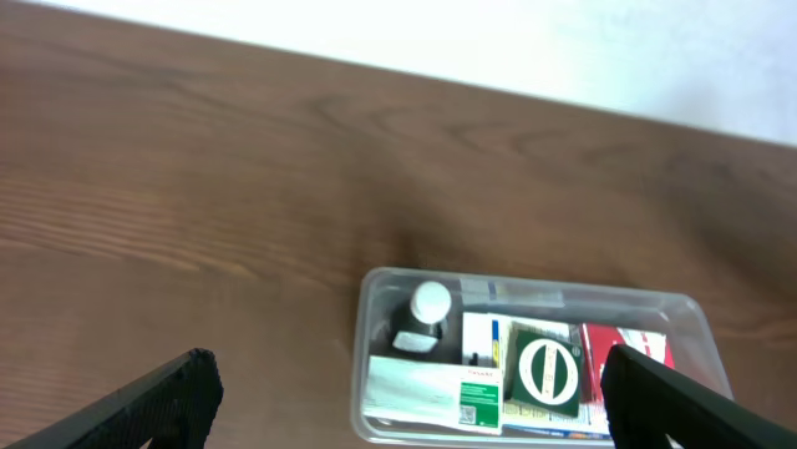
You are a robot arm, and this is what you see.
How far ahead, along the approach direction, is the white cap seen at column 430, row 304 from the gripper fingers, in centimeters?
18.7 cm
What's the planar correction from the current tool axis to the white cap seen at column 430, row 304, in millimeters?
right 22 mm and down 123 mm
